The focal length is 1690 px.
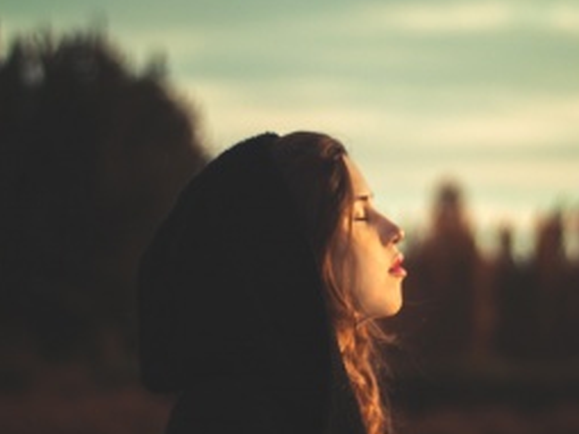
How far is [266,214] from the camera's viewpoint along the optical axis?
2.77 metres

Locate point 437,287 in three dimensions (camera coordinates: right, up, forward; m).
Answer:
(4.51, -2.15, 51.47)

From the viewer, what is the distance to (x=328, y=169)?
9.44ft

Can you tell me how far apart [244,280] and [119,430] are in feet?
92.9

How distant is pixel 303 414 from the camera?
8.88ft

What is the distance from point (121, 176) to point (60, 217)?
6.87ft

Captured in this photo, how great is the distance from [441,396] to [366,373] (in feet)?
118

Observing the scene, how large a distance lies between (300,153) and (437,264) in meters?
49.7

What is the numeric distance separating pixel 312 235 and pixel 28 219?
4544cm

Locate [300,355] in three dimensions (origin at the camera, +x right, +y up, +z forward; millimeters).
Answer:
(18, -224, 2731)

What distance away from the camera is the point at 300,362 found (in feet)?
8.95

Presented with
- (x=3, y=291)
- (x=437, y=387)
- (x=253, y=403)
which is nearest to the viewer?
(x=253, y=403)

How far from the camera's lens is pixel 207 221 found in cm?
279

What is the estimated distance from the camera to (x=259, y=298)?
8.98 feet

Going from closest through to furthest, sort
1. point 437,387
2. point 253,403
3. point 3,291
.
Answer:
point 253,403 → point 437,387 → point 3,291

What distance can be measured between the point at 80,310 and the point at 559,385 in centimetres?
1436

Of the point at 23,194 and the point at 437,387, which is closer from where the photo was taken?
the point at 437,387

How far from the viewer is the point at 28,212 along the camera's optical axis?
157ft

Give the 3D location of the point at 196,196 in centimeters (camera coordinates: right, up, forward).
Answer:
(-15, 3, 281)

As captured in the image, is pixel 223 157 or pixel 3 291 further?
pixel 3 291

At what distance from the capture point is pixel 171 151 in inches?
2052

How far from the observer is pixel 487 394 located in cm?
3909

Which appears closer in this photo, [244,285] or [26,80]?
[244,285]
